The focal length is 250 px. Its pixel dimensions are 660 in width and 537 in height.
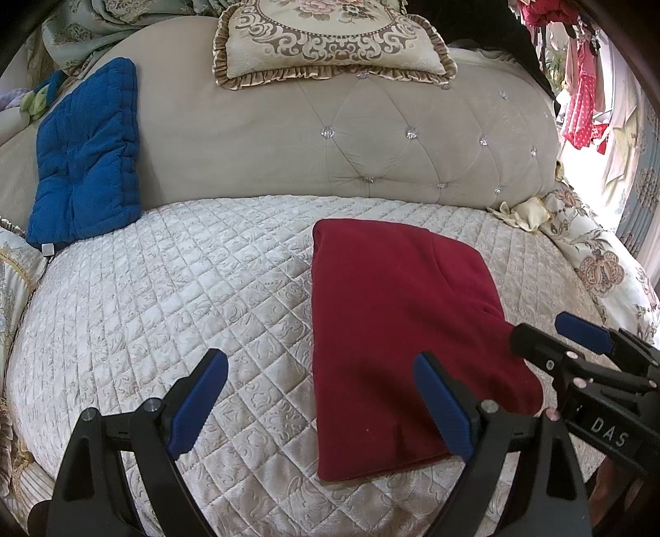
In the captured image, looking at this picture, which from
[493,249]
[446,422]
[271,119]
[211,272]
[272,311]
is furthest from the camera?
[271,119]

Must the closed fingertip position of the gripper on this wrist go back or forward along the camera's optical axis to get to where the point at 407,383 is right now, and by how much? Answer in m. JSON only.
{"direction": "forward", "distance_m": 0.022}

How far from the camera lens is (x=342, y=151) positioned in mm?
419

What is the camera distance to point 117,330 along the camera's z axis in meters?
0.244

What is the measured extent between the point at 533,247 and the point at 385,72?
1.447 ft

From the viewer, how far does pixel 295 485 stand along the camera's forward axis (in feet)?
0.470

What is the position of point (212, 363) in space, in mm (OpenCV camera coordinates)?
(-44, 34, 94)

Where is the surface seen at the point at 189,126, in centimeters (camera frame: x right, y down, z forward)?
(-27.2, -32.6, 40.6)

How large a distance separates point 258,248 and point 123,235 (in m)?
0.324

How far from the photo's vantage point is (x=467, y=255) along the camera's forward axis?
0.804 feet

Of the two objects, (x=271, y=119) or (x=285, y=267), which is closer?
(x=285, y=267)

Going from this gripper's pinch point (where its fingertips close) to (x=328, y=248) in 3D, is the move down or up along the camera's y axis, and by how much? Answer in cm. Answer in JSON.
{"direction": "up", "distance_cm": 6.9}

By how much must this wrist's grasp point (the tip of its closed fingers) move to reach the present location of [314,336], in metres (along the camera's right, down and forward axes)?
(-0.004, 0.007, 0.062)

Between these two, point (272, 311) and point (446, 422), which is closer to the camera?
point (446, 422)

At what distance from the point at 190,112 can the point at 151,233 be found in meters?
0.265

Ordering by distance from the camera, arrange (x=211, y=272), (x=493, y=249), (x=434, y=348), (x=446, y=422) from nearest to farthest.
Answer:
(x=446, y=422) → (x=434, y=348) → (x=211, y=272) → (x=493, y=249)

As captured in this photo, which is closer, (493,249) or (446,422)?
(446,422)

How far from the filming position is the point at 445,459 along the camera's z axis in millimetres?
149

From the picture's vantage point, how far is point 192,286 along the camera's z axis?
300 millimetres

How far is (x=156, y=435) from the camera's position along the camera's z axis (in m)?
0.053

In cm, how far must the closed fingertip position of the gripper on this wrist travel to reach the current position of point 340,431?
6.4

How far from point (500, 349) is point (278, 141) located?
0.469 m

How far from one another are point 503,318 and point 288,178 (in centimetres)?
43.1

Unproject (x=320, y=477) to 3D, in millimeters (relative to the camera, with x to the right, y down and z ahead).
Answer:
(1, 129, 131)

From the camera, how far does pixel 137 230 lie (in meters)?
0.410

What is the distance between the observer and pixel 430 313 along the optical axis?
0.192m
